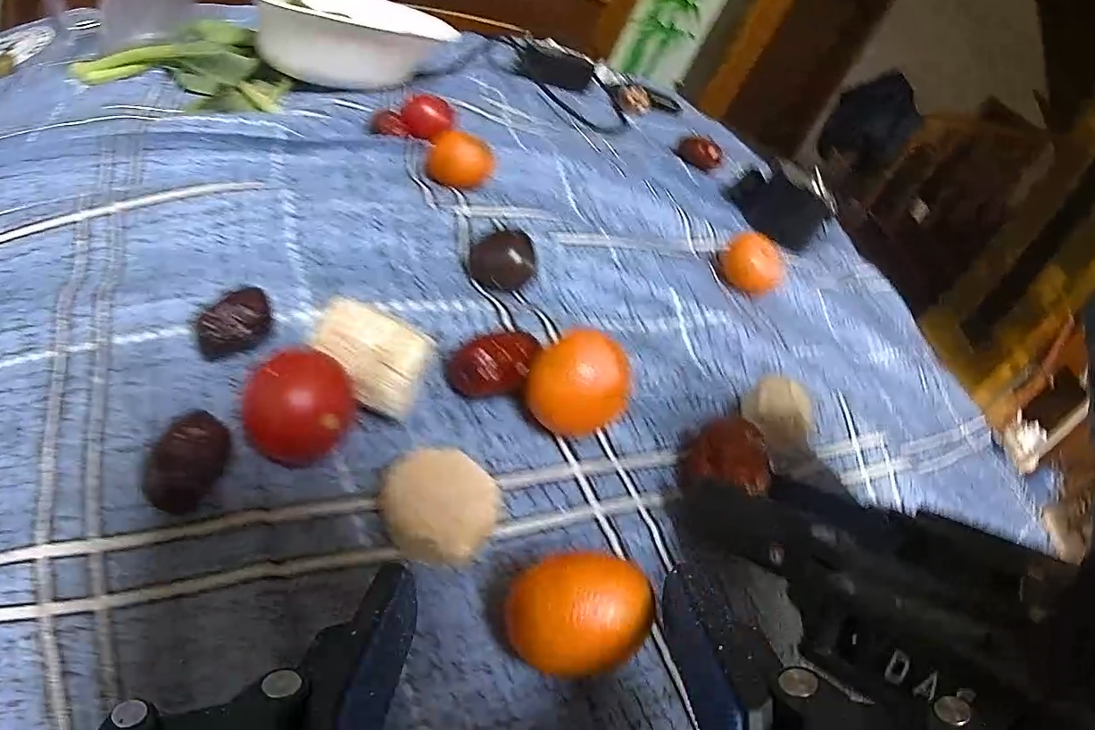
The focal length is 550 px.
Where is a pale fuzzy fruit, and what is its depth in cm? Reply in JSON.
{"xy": [441, 505], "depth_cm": 12.6}
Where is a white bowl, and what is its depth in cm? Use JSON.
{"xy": [336, 37], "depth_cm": 23.8}
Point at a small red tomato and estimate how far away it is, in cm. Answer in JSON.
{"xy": [297, 408], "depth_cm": 12.1}
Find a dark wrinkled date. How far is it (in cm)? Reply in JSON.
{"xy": [187, 456], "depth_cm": 11.1}
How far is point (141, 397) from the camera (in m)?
0.126
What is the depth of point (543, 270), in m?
0.228
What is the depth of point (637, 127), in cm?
44.0
